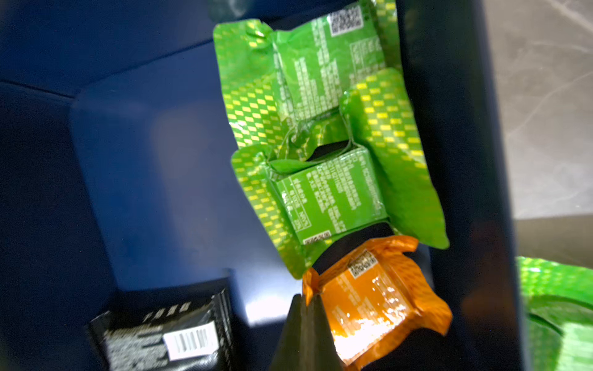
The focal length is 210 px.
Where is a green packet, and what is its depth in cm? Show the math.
Location: (289, 74)
Endpoints: (232, 156), (413, 119)
Apparent size = sqrt((413 - 232)^2 + (156 - 119)^2) = 185 px
Real size: about 7.7 cm
Distance = focal length * real size / apparent size = 210 * 7.7 / 185 = 8.7 cm
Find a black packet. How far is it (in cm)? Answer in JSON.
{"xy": [161, 329], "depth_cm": 11.2}
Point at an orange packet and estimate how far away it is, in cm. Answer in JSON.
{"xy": [380, 299], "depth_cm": 9.5}
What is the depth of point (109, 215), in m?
0.13
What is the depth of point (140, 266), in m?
0.13
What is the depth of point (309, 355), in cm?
6.3
